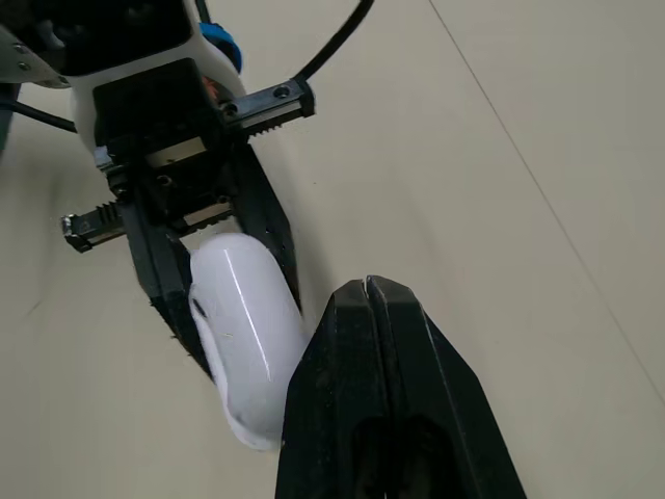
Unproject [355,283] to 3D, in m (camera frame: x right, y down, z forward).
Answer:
(0.004, 0.007, 0.085)

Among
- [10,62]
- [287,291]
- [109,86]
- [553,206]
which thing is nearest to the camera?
[287,291]

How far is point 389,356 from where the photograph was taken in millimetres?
67

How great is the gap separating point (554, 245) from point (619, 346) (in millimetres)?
74

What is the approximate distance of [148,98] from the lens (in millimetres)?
129

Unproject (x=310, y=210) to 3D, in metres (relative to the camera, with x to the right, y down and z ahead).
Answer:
(-0.017, -0.029, 0.286)

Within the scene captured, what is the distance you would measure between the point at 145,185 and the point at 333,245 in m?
0.150

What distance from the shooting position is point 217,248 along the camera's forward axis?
8.9cm

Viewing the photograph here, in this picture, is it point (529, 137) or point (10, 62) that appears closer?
point (10, 62)

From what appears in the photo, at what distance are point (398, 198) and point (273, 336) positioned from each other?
0.227 m

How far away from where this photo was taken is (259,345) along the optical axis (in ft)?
0.259

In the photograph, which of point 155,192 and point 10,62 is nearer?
point 155,192

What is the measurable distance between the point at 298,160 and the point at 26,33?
0.207 m

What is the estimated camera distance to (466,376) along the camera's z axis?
66mm

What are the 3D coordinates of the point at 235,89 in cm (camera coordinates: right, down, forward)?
(-3.9, -6.3, 15.8)

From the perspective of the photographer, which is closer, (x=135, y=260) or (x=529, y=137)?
(x=135, y=260)

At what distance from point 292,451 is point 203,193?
114mm

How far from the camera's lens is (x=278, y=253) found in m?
0.126

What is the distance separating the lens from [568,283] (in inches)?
10.39

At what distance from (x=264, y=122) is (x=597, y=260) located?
9.75 inches

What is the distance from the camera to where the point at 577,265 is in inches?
10.66

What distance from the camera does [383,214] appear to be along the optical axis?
285mm

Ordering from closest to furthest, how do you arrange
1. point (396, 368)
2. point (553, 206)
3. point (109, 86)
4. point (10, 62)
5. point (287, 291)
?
point (396, 368), point (287, 291), point (109, 86), point (10, 62), point (553, 206)
